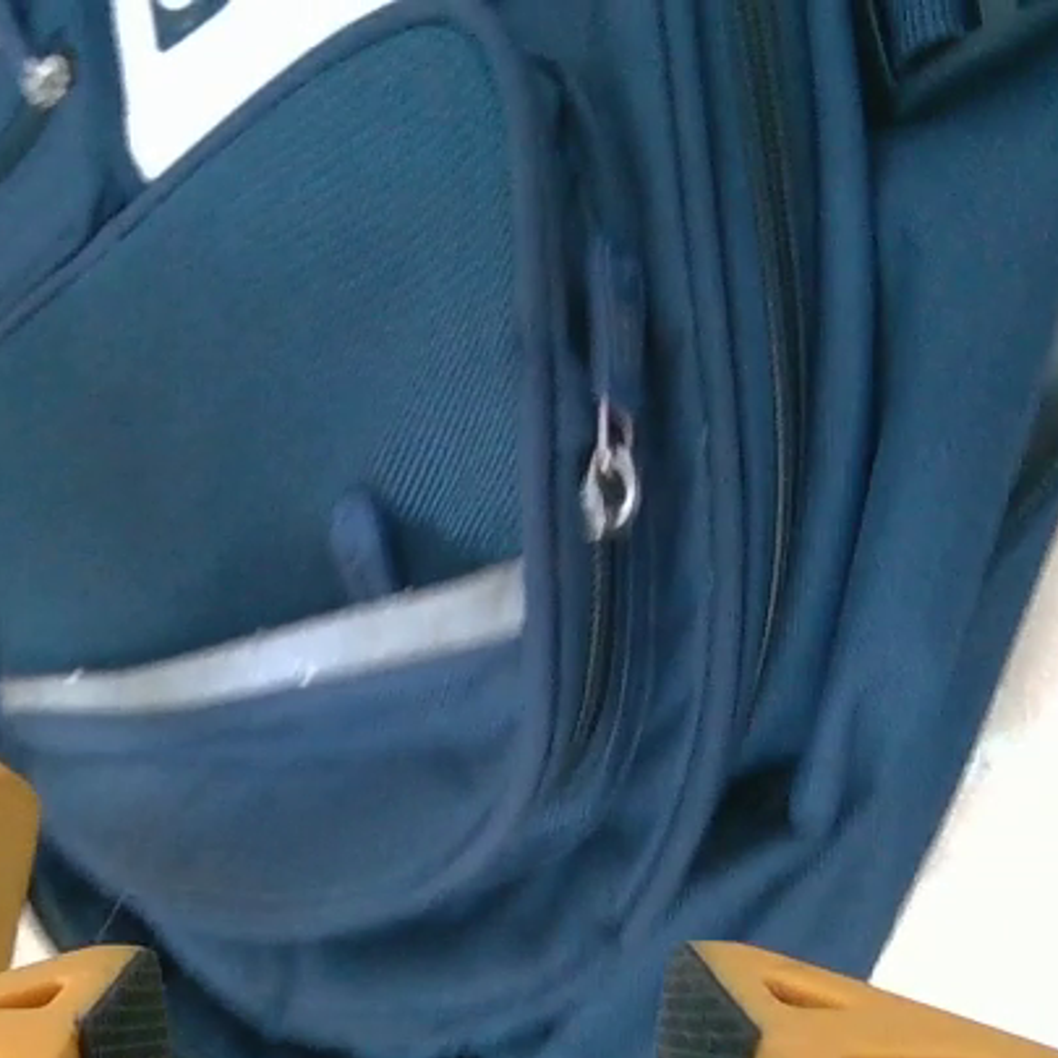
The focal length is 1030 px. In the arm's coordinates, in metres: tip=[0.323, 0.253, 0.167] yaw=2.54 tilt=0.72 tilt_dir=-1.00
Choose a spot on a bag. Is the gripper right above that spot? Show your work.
Bag: pixel (484, 455)
Spot straight below the gripper: (799, 727)
Error right in the picture ≈ -0.047 m
Error up in the picture ≈ 0.043 m
Picture right, in the arm's axes = (cos(yaw), sin(yaw)) = (cos(2.54), sin(2.54)) = (-0.824, 0.566)
Picture up, in the arm's axes = (-sin(yaw), cos(yaw)) = (-0.566, -0.824)
Move = error right · picture right + error up · picture up = -0.047 · (-0.824, 0.566) + 0.043 · (-0.566, -0.824) = (0.014, -0.062) m
Goal = tip + move = (0.323, 0.253) + (0.014, -0.062) = (0.337, 0.191) m
Length of the move = √(0.014² + (-0.062)²) = 0.064 m
Lined up (within 0.02 m)? 0.064 ≥ 0.02, so no
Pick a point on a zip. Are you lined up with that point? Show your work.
Zip: pixel (43, 77)
Spot straight below the gripper: (799, 727)
Error right in the picture ≈ -0.203 m
Error up in the picture ≈ 0.136 m
Picture right, in the arm's axes = (cos(yaw), sin(yaw)) = (cos(2.54), sin(2.54)) = (-0.824, 0.566)
Picture up, in the arm's axes = (-sin(yaw), cos(yaw)) = (-0.566, -0.824)
Move = error right · picture right + error up · picture up = -0.203 · (-0.824, 0.566) + 0.136 · (-0.566, -0.824) = (0.090, -0.227) m
Goal = tip + move = (0.323, 0.253) + (0.090, -0.227) = (0.413, 0.026) m
Length of the move = √(0.090² + (-0.227)²) = 0.244 m
Lined up (within 0.02 m)? 0.244 ≥ 0.02, so no
